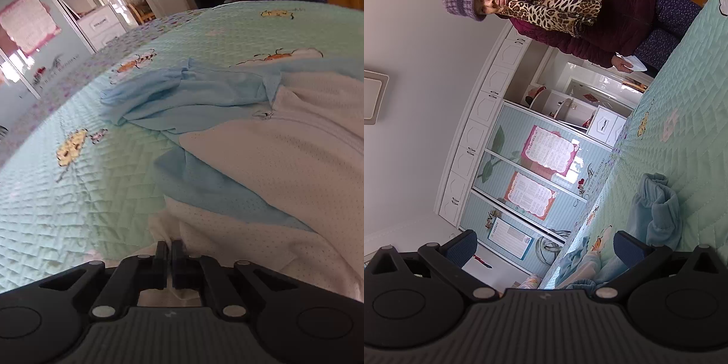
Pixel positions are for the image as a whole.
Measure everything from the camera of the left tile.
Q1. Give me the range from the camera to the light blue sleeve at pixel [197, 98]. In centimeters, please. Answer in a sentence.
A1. The range from the camera to the light blue sleeve at pixel [197, 98] is 27.2 centimeters.

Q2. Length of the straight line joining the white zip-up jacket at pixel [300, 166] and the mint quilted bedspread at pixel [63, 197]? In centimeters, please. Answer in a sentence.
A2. The estimated distance from the mint quilted bedspread at pixel [63, 197] to the white zip-up jacket at pixel [300, 166] is 26.8 centimeters.

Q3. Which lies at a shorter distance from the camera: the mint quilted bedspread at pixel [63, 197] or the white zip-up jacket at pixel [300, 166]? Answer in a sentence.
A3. Weighing the mint quilted bedspread at pixel [63, 197] against the white zip-up jacket at pixel [300, 166] for camera distance, the nearer is the white zip-up jacket.

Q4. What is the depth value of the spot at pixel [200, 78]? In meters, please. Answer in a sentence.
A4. Seen from the camera, the spot at pixel [200, 78] lies at a depth of 0.306 meters.

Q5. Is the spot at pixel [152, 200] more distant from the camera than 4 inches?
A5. Yep.

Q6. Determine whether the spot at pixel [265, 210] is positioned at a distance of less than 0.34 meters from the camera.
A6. Yep.

